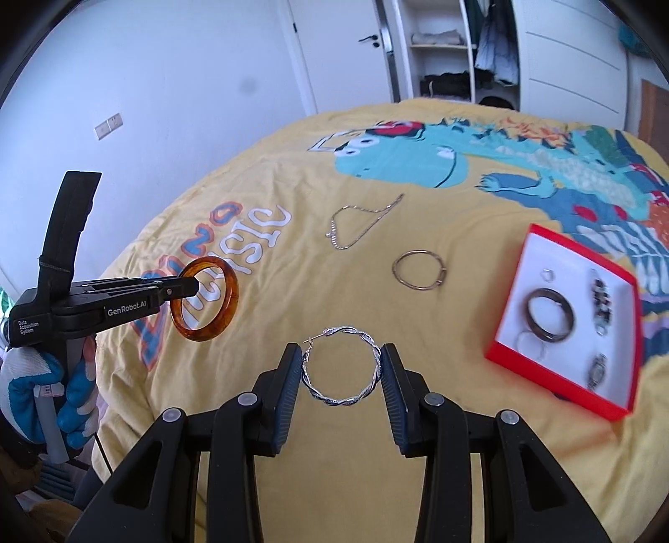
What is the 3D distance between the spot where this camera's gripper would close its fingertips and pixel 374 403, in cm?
12.3

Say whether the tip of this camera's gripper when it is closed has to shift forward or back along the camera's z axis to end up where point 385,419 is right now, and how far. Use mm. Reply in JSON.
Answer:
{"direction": "forward", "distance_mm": 81}

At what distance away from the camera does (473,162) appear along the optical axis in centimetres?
47.7

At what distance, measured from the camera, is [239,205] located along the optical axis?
0.53m

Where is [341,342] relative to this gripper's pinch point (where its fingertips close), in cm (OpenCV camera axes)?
(0.0, 2.6, 14.4)

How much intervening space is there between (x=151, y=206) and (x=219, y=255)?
123.4 centimetres

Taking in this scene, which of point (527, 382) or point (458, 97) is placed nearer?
point (527, 382)

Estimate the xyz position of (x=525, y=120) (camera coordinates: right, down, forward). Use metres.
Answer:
(0.752, -0.672, 0.681)

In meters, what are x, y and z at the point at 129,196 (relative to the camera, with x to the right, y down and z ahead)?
(-1.177, -0.498, 1.018)

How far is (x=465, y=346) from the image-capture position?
0.785 ft

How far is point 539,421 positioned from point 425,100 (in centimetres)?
120.8

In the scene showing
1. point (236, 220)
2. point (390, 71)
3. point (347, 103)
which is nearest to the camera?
point (236, 220)

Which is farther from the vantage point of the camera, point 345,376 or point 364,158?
point 364,158

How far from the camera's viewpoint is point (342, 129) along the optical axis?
80.8 cm

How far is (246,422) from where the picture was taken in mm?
64

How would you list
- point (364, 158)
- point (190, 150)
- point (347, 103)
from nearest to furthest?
point (364, 158) → point (190, 150) → point (347, 103)

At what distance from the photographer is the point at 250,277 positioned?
0.37 meters

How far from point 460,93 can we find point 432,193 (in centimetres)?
133.7

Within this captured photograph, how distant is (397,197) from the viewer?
42.7 cm

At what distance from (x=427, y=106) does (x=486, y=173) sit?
654 mm

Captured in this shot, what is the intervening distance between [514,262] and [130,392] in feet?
1.83

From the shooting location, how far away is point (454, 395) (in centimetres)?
20.8

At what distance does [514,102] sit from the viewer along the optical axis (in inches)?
46.18

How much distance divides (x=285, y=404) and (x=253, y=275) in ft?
1.05

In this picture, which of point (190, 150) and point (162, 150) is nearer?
point (162, 150)

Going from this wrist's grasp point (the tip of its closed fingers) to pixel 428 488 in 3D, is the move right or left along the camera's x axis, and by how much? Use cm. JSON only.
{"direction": "right", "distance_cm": 1.9}

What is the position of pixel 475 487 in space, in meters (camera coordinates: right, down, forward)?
(0.109, 0.163, 0.138)
